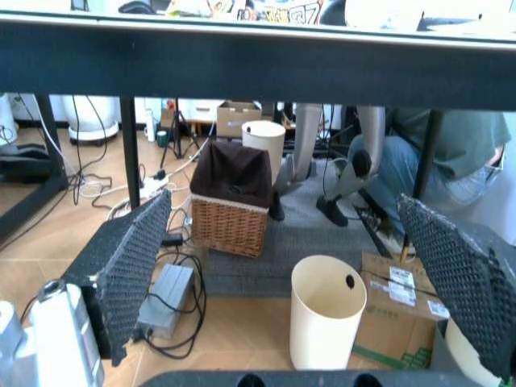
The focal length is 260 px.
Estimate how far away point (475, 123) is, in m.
0.948
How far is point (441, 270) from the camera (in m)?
0.106
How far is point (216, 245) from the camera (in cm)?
110.3
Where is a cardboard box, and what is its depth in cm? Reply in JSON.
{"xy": [399, 310], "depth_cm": 81.7}
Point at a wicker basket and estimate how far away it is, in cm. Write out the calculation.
Location: (231, 217)
Endpoints: (193, 220), (263, 233)
Size in the image = sqrt((263 - 193)^2 + (233 - 220)^2) = 71 px
Real size: about 29.0 cm
Depth = focal length * real size / size in the image = 260 * 29.0 / 71 = 106.2 cm
